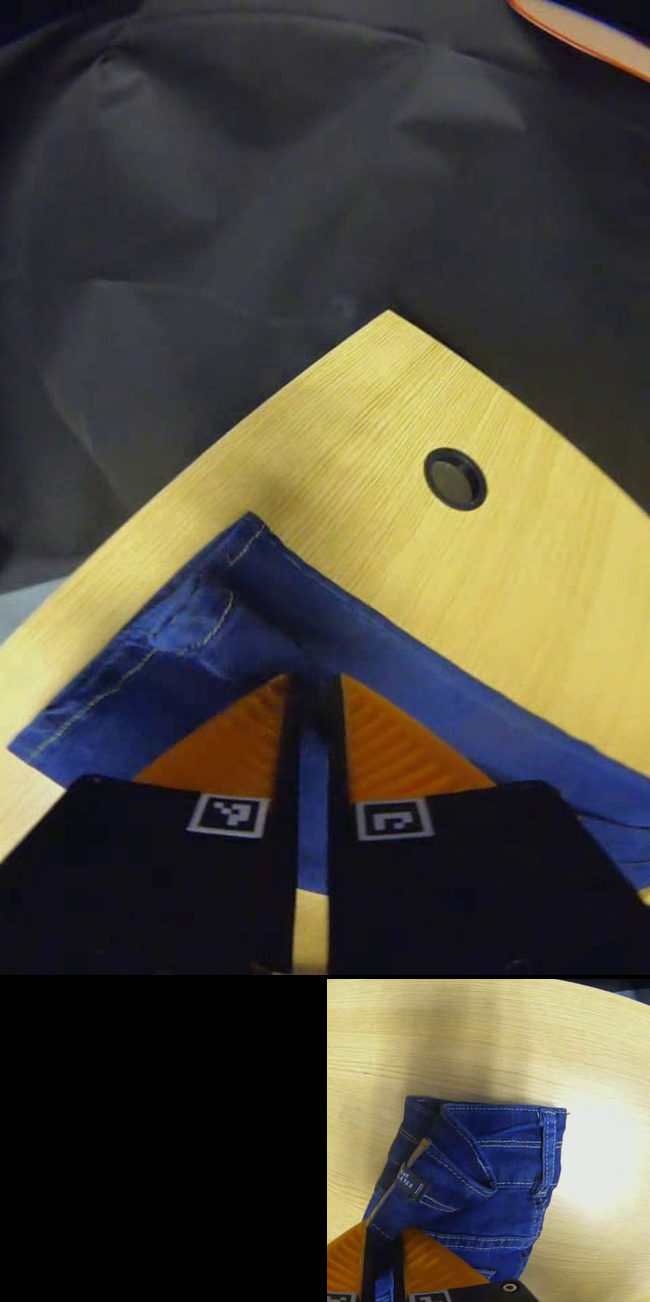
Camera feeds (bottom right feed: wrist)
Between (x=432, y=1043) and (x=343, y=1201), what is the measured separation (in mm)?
181

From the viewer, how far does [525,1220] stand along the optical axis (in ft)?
0.516

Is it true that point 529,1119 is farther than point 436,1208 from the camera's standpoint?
Yes

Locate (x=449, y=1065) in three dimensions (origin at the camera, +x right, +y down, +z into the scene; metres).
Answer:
(-0.028, -0.066, 0.188)

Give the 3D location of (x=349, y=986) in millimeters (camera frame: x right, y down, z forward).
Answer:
(-123, -180, 183)

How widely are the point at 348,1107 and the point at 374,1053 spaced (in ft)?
0.199

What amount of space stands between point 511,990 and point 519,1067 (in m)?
0.076

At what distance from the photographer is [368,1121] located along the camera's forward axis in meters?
0.195

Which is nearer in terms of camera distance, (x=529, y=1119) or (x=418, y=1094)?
(x=529, y=1119)

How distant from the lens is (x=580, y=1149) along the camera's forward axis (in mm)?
187

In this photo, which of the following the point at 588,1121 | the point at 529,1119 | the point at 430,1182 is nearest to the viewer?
the point at 430,1182

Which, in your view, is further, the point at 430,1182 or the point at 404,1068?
the point at 404,1068

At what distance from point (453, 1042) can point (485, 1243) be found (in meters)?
0.165

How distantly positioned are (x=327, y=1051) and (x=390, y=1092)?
0.087m

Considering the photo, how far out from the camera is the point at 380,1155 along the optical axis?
19.7 centimetres

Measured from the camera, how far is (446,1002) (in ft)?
0.599

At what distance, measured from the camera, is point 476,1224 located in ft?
0.483

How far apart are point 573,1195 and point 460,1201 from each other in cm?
9.9

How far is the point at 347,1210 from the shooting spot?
20.4cm

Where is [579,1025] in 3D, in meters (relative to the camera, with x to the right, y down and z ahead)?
(0.085, -0.097, 0.180)

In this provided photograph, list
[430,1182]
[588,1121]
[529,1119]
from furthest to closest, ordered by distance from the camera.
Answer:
[588,1121]
[529,1119]
[430,1182]

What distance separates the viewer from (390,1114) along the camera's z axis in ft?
0.634

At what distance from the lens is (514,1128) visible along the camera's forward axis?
0.163m
